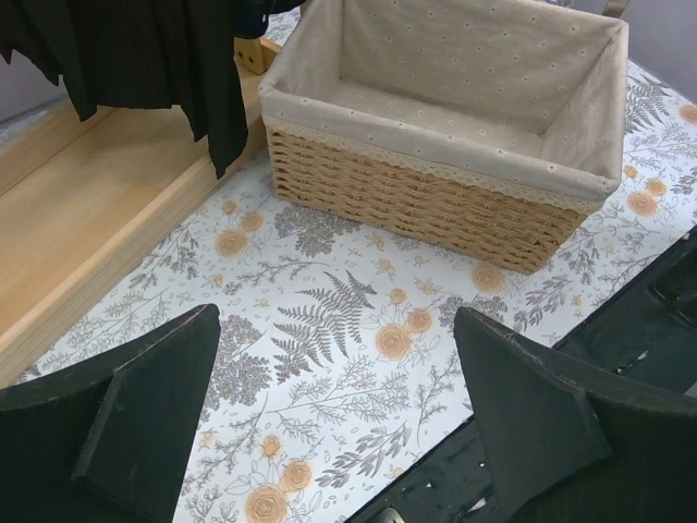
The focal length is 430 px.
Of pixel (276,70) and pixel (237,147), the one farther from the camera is pixel (237,147).
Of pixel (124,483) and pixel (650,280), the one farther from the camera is pixel (650,280).
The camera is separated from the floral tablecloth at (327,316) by 50.5 cm.
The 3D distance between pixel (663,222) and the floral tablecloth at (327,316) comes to 47.4 cm.
